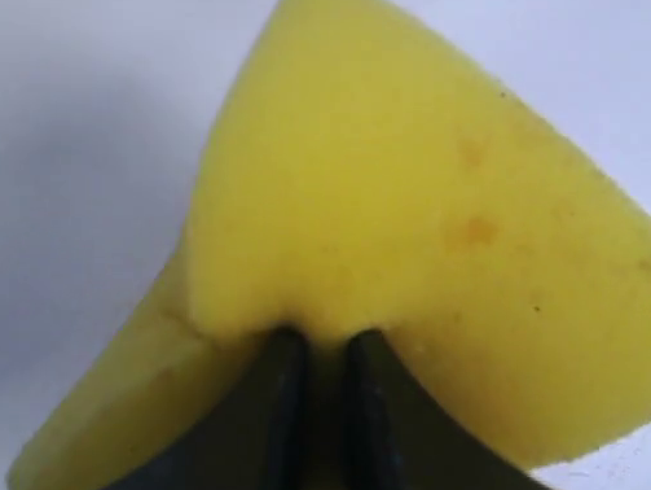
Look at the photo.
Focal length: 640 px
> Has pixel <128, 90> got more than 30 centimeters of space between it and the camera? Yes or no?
no
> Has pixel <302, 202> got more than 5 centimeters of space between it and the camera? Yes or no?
yes
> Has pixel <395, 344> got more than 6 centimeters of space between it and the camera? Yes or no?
yes
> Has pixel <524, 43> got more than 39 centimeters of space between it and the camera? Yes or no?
no
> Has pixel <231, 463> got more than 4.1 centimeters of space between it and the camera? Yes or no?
yes
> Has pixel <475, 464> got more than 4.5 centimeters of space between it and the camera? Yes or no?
yes
